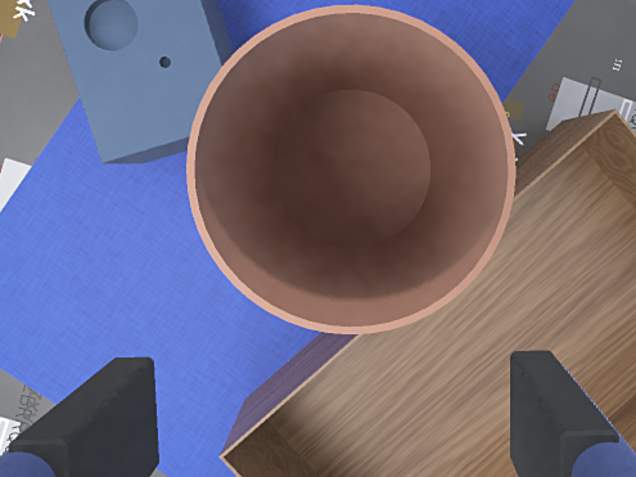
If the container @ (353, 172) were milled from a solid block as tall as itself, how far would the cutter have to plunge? about 19.4 cm
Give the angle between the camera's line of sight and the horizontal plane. about 83°
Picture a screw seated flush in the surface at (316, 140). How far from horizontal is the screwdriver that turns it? about 90°
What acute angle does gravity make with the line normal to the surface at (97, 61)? about 0°
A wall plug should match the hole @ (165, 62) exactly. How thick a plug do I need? about 0.6 cm
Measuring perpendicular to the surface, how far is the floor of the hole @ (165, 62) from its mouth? about 0.6 cm
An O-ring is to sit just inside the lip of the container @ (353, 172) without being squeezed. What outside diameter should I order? about 11.8 cm
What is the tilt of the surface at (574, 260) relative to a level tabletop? about 0°
